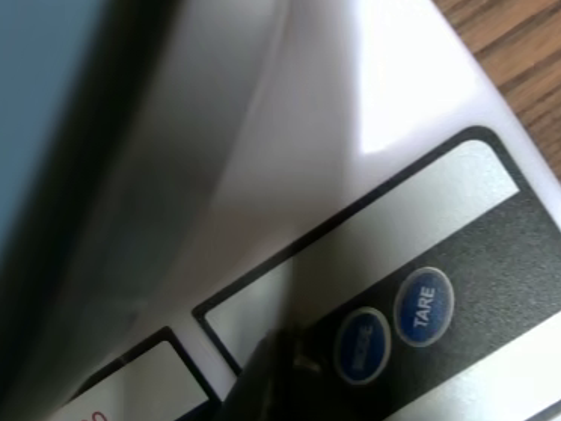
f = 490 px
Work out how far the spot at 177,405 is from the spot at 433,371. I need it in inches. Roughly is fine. ~2in.
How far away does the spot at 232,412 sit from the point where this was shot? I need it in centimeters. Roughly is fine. ~7cm.
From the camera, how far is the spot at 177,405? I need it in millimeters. ~103mm.
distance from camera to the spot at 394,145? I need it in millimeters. ~93mm.
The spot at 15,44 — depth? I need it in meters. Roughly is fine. ~0.11m.
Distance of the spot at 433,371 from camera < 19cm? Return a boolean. True
